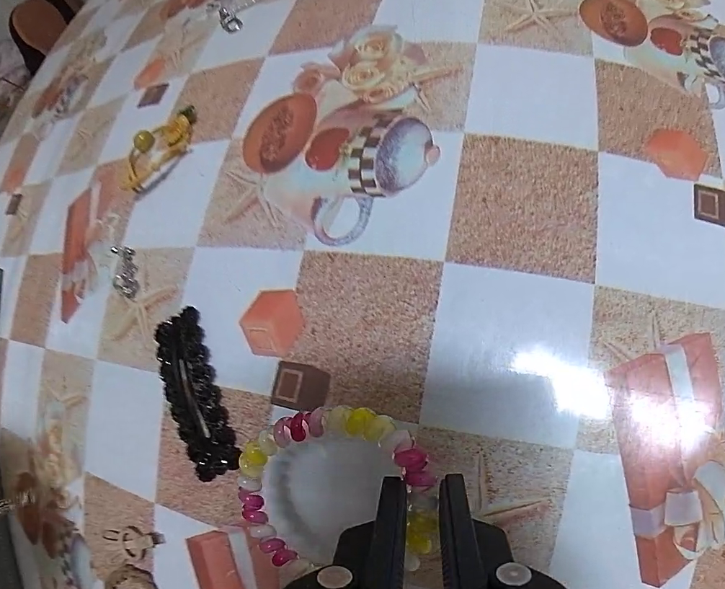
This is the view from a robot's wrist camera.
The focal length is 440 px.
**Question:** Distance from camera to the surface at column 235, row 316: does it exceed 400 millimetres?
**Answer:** No

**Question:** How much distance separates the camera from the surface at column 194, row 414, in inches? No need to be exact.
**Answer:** I'd estimate 7 inches.

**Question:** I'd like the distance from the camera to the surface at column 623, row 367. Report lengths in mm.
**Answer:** It's 149 millimetres away.

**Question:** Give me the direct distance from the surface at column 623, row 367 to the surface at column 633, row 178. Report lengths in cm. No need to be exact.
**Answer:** 9 centimetres or so.

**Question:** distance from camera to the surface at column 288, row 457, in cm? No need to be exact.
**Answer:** That's 14 centimetres.

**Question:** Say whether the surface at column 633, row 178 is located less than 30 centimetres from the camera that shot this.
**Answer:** Yes

